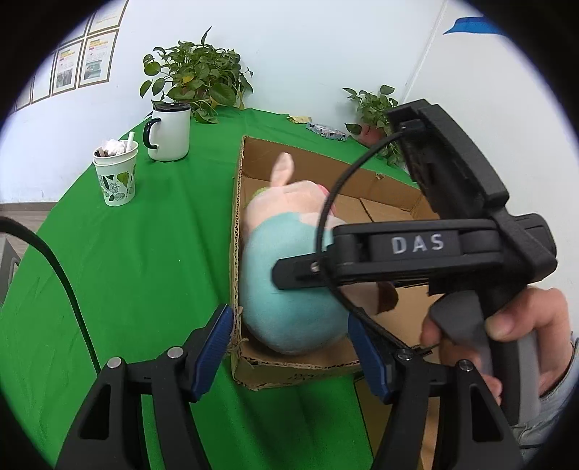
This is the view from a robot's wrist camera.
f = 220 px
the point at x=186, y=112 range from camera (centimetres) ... 33.0
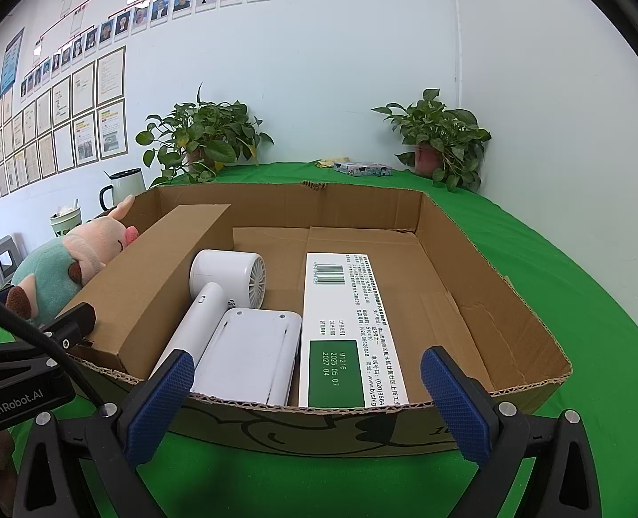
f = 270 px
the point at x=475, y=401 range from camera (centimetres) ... 6.5
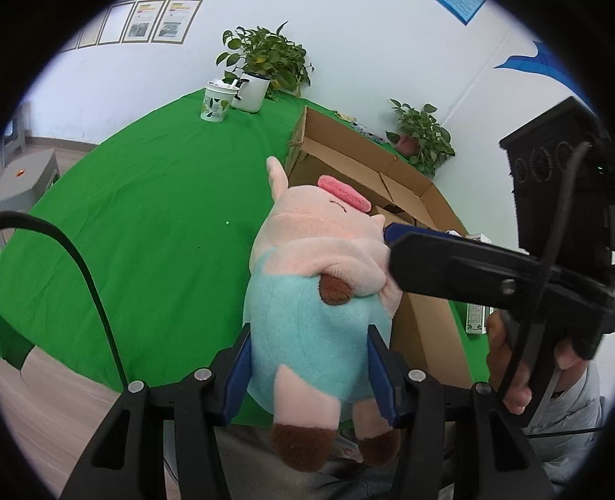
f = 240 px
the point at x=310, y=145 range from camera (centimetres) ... 46.4
